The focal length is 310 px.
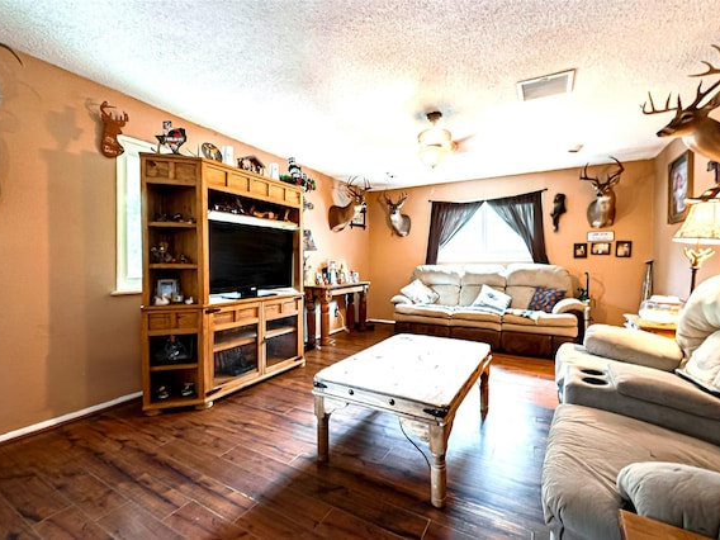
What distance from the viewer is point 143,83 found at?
2415 millimetres

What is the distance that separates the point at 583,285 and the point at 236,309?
459cm

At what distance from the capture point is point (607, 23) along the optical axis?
1628mm

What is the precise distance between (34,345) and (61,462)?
2.81 ft

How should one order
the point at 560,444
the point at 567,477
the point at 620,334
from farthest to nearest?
the point at 620,334, the point at 560,444, the point at 567,477

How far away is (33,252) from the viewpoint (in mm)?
2216

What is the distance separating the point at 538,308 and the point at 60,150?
16.8ft

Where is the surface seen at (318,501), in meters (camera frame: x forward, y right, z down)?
(1.52, -0.20, 1.14)

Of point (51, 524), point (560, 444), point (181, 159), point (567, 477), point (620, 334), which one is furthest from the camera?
point (181, 159)

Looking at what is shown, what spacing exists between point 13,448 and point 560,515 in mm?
3023

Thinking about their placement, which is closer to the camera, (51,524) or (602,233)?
(51,524)

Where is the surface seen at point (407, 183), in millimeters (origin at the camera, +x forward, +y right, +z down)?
(5265, 846, -1504)

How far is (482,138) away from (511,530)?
3.27 m

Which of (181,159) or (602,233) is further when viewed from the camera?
(602,233)

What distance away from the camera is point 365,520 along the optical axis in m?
1.40

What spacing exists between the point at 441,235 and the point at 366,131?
8.71ft

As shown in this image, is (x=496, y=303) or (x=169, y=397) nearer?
(x=169, y=397)

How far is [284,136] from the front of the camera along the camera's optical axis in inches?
132

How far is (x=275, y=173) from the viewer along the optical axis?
323cm

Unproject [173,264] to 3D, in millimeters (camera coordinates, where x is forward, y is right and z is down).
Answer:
(2517, -1476, -46)

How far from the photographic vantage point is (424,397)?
153cm

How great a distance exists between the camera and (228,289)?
288cm

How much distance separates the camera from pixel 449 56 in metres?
1.96
